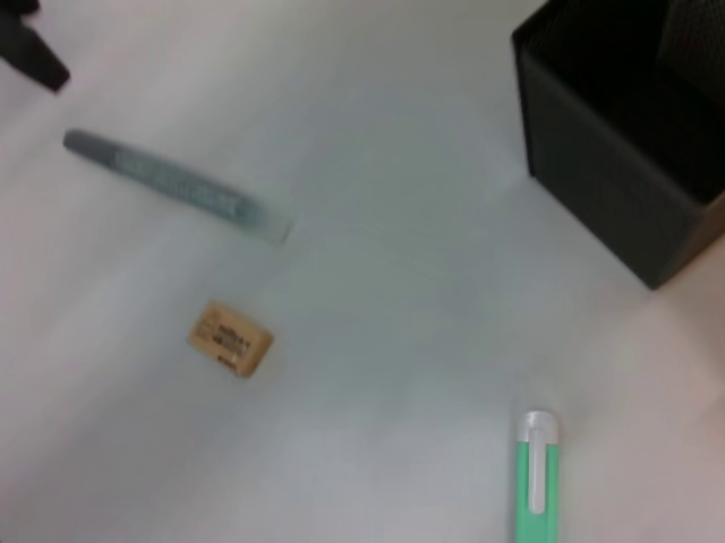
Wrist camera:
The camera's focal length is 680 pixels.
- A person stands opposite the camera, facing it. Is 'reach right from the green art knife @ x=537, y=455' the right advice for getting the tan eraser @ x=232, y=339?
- yes
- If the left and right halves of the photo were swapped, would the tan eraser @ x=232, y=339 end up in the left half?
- no
